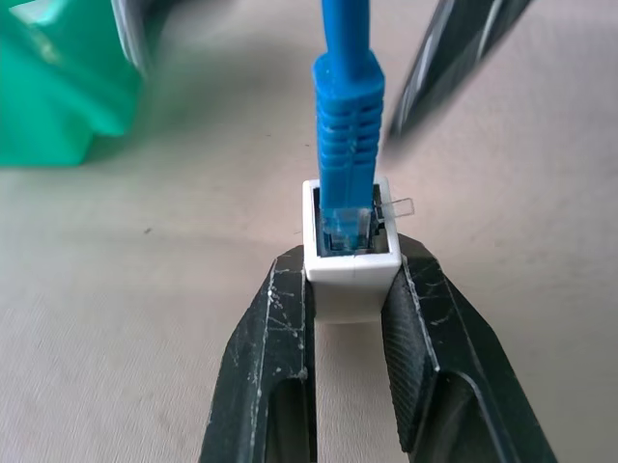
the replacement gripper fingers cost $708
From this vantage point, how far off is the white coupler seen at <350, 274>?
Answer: The white coupler seen at <350, 274> sits 0.075 m from the camera.
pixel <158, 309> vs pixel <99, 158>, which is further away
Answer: Comparing pixel <158, 309> with pixel <99, 158>, the object at greater depth is pixel <99, 158>.
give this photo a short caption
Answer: a black two-fingered gripper is at work on a table, with a plugged-in network cable in view.
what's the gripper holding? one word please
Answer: coupler
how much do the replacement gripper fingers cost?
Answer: they cost $708.
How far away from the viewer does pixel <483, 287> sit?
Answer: The z-distance from the camera to pixel <483, 287> is 0.101 m.
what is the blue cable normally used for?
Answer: it's normally used to connect devices to a wired network.
